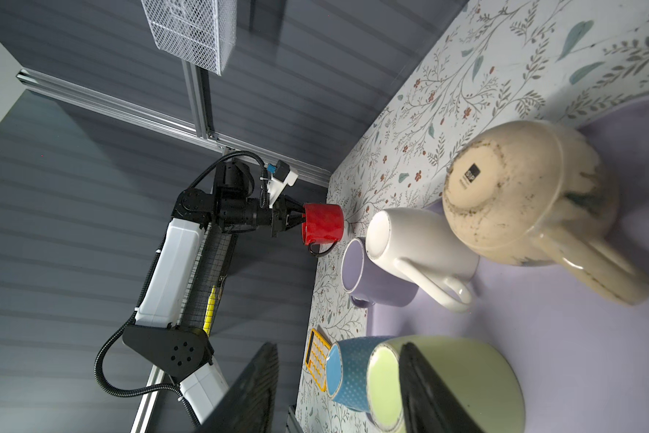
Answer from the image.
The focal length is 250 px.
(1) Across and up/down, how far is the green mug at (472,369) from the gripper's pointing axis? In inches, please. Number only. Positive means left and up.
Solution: [-4.3, -4.1]
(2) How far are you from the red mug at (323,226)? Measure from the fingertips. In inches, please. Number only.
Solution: 17.4
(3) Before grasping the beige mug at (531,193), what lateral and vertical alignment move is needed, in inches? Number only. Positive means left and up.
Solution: [-4.6, 1.3]
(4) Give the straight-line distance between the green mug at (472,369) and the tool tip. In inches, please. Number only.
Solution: 6.4
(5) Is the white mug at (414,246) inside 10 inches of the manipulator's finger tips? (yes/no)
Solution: yes
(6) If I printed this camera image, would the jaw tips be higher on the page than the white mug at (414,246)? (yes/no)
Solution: no
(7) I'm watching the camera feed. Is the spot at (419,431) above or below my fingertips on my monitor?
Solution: below
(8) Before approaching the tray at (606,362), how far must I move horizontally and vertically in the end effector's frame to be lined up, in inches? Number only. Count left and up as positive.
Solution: [-6.8, -2.4]
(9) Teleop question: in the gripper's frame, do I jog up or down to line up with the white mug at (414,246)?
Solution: down
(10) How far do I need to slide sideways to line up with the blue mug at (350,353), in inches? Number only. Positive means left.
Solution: -0.6
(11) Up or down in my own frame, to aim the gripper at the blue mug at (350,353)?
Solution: down
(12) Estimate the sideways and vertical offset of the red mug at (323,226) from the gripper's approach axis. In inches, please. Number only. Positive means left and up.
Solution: [1.1, -6.9]
